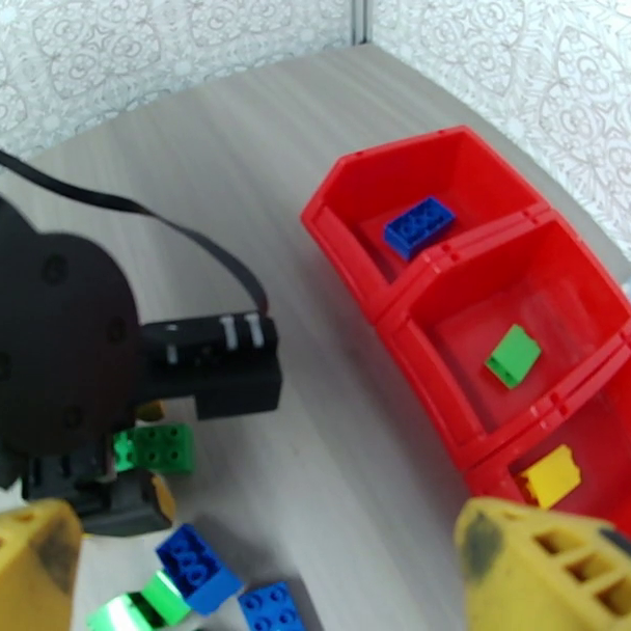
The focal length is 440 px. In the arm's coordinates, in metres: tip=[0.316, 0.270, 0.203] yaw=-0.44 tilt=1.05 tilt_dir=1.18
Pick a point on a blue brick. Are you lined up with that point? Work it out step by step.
Blue brick: at (206, 583)
Spot straight below the gripper: (303, 552)
Offset right in the picture ~ -0.057 m
Offset up in the picture ~ -0.021 m
Picture right, in the arm's axes = (cos(yaw), sin(yaw)) = (cos(-0.44), sin(-0.44)) = (0.905, -0.426)
Picture up, in the arm's axes = (-sin(yaw), cos(yaw)) = (0.426, 0.905)
Move = offset right * picture right + offset up * picture up = -0.057 * (0.905, -0.426) + (-0.021) * (0.426, 0.905) = (-0.061, 0.005) m
New position = tip + move = (0.316, 0.270) + (-0.061, 0.005) = (0.255, 0.275) m
Length of the move = sqrt((-0.061)**2 + 0.005**2) = 0.061 m
Lined up (within 0.02 m)? 0.061 >= 0.02, so no
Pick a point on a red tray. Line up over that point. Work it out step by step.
Red tray: at (451, 165)
Spot straight below the gripper: (303, 552)
Offset right in the picture ~ 0.157 m
Offset up in the picture ~ 0.315 m
Picture right, in the arm's axes = (cos(yaw), sin(yaw)) = (cos(-0.44), sin(-0.44)) = (0.905, -0.426)
Picture up, in the arm's axes = (-sin(yaw), cos(yaw)) = (0.426, 0.905)
Move = offset right * picture right + offset up * picture up = 0.157 * (0.905, -0.426) + 0.315 * (0.426, 0.905) = (0.276, 0.218) m
New position = tip + move = (0.316, 0.270) + (0.276, 0.218) = (0.592, 0.488) m
Length of the move = sqrt(0.276**2 + 0.218**2) = 0.352 m
Already lined up (within 0.02 m)? 0.352 >= 0.02, so no
